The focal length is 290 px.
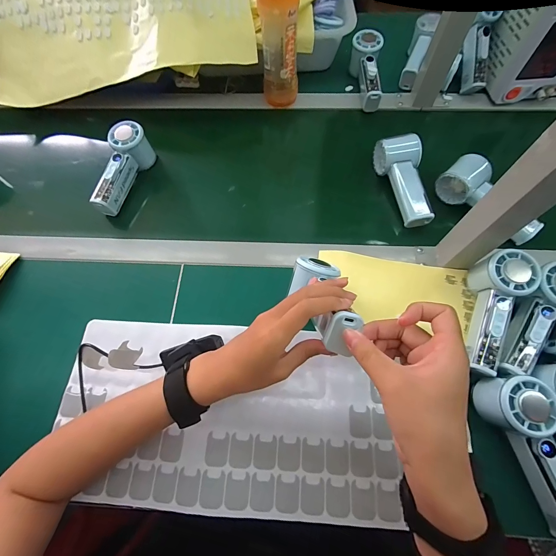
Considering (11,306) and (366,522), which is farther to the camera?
(11,306)

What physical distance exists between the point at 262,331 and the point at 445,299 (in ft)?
0.90

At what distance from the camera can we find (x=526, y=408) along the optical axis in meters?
0.29

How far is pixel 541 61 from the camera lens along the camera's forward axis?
46.2 centimetres

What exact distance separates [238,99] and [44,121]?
45.2 cm

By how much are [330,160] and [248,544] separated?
3.577 ft

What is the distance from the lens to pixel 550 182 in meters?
0.25

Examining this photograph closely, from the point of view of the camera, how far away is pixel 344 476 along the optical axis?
1.019ft

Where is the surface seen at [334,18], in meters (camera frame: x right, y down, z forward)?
(0.110, -0.505, 0.556)

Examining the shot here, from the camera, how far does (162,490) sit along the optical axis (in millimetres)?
309

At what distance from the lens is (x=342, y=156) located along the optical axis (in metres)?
1.05

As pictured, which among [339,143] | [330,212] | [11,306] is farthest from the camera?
[330,212]

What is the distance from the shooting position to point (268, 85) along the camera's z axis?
52.5cm

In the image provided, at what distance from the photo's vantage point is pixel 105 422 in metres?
0.27

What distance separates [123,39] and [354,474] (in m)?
0.75

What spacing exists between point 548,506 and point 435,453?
0.23 meters

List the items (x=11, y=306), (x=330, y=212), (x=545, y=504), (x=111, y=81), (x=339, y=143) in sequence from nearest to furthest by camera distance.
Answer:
1. (x=545, y=504)
2. (x=11, y=306)
3. (x=111, y=81)
4. (x=339, y=143)
5. (x=330, y=212)

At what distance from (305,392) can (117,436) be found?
0.651ft

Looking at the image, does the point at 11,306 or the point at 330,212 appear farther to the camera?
the point at 330,212

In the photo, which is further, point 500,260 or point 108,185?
point 108,185

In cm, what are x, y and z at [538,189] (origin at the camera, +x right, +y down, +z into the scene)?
(23.4, -8.0, 25.7)

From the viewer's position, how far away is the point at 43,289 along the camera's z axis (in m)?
0.45

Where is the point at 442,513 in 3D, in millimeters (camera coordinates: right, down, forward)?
(105, 151, 183)
